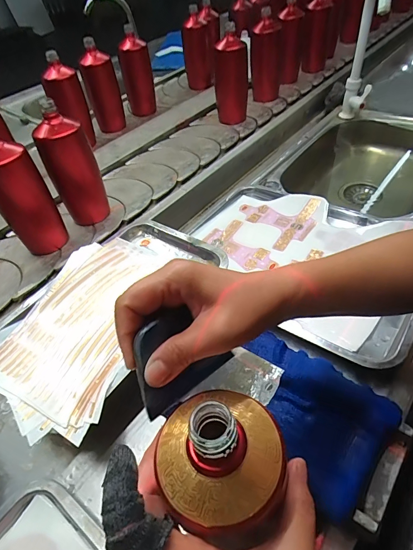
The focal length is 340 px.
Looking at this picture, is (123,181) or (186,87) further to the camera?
(186,87)

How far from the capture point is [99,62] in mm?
863

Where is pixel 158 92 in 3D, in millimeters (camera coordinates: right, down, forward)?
(-165, -626, 1172)

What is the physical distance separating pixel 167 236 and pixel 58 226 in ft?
0.702

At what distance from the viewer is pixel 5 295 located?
0.530m

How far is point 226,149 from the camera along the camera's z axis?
0.806 meters

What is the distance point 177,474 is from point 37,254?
517 millimetres

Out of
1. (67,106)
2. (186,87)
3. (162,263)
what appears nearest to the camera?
(162,263)

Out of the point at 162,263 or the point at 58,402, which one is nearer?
the point at 58,402

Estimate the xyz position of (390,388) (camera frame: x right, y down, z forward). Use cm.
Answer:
(20.4, 12.6, 37.5)

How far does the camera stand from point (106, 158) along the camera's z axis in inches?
32.44

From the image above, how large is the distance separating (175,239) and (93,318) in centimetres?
17.1

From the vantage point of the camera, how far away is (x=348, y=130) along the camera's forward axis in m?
0.909

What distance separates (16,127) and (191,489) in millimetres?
1307

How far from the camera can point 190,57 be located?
108.6 cm

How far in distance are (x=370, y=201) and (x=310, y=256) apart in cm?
31.2

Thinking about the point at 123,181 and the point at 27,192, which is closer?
the point at 27,192

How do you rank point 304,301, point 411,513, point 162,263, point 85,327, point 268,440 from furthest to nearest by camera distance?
point 162,263
point 85,327
point 411,513
point 304,301
point 268,440

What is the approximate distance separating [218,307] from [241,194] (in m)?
0.500

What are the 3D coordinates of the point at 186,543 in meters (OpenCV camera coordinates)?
(-0.010, 0.137, 0.172)

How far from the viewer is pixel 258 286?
23.6cm

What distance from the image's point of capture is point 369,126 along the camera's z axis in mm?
925

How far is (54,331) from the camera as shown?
444 millimetres
